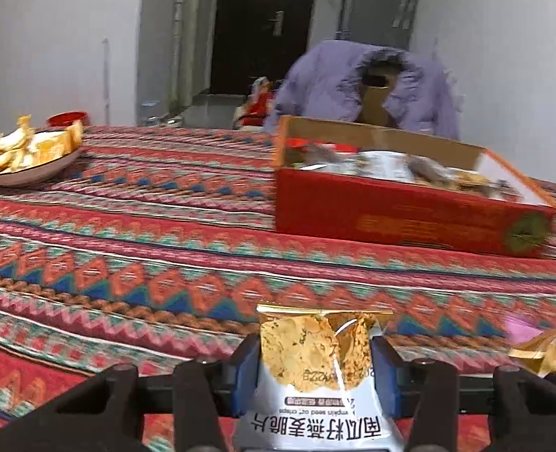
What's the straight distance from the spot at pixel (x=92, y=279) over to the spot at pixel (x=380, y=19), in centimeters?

The real-world distance between the spot at pixel (x=92, y=279) and the spot at pixel (x=380, y=19) is approximately 298.5 cm.

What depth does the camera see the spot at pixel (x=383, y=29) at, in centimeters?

The estimated depth of the spot at pixel (x=383, y=29) from the camera is 265.0 cm.

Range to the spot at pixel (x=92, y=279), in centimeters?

Along the camera's viewing axis, the spot at pixel (x=92, y=279) is 30.0 cm out.

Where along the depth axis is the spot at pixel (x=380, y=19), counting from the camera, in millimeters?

The spot at pixel (x=380, y=19) lies at roughly 2616 mm from the camera.

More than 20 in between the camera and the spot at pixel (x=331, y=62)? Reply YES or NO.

YES.

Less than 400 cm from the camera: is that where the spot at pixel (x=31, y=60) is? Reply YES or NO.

YES.

